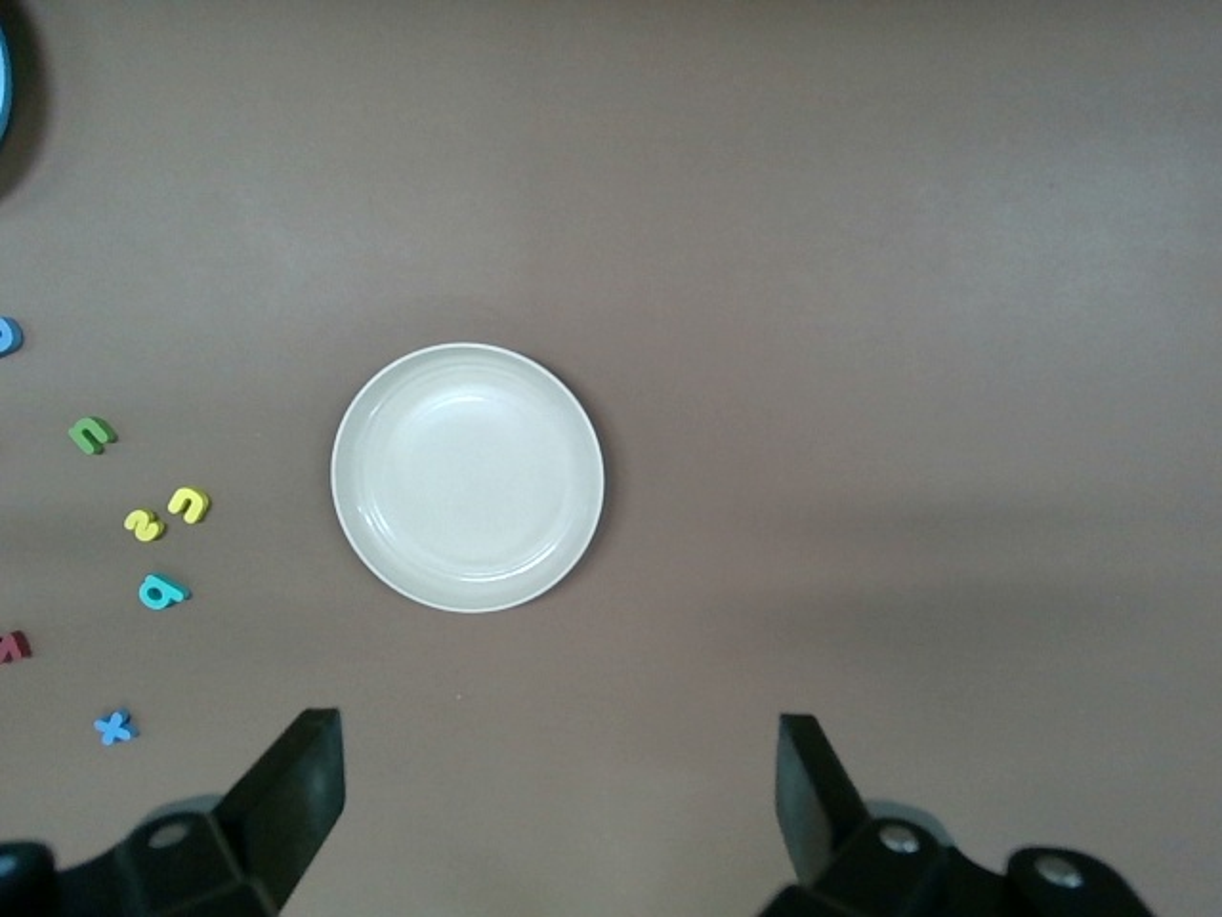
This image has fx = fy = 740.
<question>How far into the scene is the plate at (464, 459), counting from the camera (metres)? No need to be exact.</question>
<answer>0.55 m.</answer>
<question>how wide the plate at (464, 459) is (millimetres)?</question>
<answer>197 mm.</answer>
